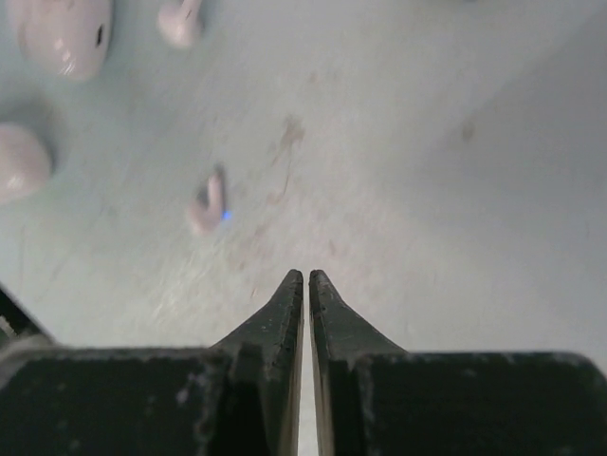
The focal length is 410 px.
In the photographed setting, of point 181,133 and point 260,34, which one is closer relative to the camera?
point 260,34

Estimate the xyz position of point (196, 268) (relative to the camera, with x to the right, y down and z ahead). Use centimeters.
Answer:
(-6.0, 2.3, 23.0)

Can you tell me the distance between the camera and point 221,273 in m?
0.224

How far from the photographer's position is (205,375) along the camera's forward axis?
1.33 inches

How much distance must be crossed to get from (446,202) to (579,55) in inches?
2.58

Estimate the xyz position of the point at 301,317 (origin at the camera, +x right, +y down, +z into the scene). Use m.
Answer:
(-0.001, 0.023, 0.103)

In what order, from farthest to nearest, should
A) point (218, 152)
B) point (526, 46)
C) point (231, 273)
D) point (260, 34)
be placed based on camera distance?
point (231, 273) → point (218, 152) → point (260, 34) → point (526, 46)

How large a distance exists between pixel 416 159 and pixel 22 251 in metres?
0.275

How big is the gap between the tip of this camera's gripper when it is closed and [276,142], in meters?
0.065

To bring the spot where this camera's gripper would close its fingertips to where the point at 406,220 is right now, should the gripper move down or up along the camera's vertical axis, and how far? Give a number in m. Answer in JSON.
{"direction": "up", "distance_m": 0.021}

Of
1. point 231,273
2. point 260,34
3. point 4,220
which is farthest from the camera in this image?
point 4,220

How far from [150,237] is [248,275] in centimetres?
6.4

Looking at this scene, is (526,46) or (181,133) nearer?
(526,46)

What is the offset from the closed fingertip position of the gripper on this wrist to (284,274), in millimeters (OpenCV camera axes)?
(-10, 5, 59)

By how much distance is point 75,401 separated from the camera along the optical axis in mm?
33

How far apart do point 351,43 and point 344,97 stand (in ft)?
0.065

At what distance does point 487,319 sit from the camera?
17.8cm

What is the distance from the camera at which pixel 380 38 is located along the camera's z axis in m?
0.149

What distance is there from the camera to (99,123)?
0.703 feet

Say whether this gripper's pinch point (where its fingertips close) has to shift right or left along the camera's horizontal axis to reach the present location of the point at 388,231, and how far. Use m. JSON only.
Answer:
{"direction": "right", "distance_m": 0.037}

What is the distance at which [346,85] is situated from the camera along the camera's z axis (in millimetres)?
160

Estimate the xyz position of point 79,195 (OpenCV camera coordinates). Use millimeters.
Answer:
(-133, -19, 241)

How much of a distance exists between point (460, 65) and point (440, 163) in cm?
3.6

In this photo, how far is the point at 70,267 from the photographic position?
0.272 meters

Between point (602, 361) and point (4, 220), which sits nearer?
point (602, 361)

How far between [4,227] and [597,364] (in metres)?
0.354

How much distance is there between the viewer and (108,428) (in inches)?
1.23
